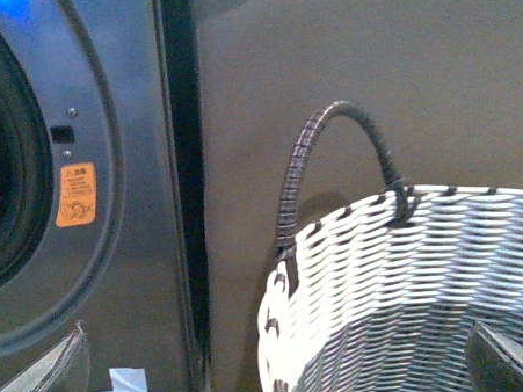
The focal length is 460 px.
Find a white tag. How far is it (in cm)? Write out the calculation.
Pixel: (131, 389)
Edges: (112, 391), (148, 387)
Apparent size = √((148 − 112)² + (391 − 387)²) = 36 px
True size ≈ 4.2 cm
Distance = focal length × true size / apparent size = 460 × 4.2 / 36 = 53.7 cm
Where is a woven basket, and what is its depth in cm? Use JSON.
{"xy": [413, 287], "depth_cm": 41.5}
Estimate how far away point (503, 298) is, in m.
0.419
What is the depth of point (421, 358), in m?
0.460
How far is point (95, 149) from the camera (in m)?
0.380
